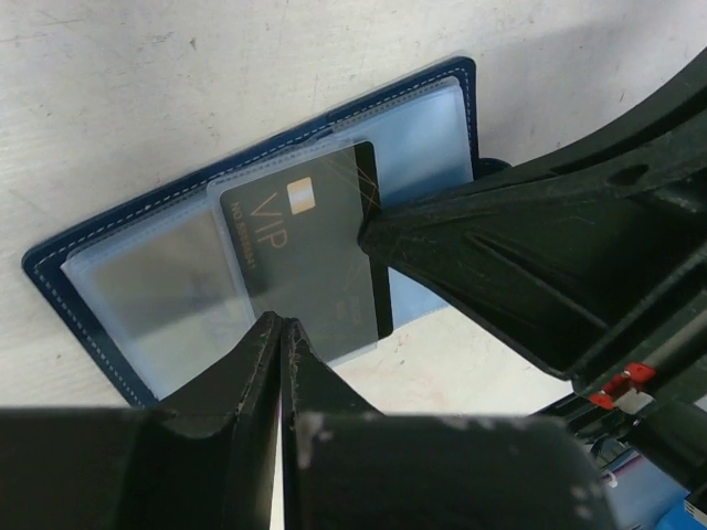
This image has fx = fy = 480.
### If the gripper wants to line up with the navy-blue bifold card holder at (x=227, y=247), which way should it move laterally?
left

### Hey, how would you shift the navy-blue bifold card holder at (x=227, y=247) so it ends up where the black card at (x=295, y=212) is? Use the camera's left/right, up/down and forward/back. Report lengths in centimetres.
right 2.2 cm; up 1.2 cm; forward 0.3 cm

